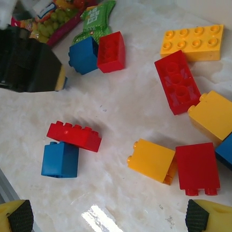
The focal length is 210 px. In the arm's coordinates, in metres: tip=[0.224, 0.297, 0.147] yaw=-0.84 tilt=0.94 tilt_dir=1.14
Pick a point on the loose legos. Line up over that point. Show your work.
Loose legos: at (195, 166)
Spot straight below the gripper: (175, 212)
Gap right in the picture ≈ 0.028 m
Gap up in the picture ≈ 0.036 m
Picture right, in the arm's axes = (cos(yaw), sin(yaw)) = (cos(-0.84), sin(-0.84)) = (0.667, -0.745)
Picture up, in the arm's axes = (-sin(yaw), cos(yaw)) = (0.745, 0.667)
Move = gap right × picture right + gap up × picture up = 0.028 × (0.667, -0.745) + 0.036 × (0.745, 0.667) = (0.045, 0.003) m
New position = tip + move = (0.224, 0.297) + (0.045, 0.003) = (0.269, 0.300) m
Length of the move = √(0.045² + 0.003²) = 0.045 m
Already lined up (within 0.02 m)? 0.045 ≥ 0.02, so no
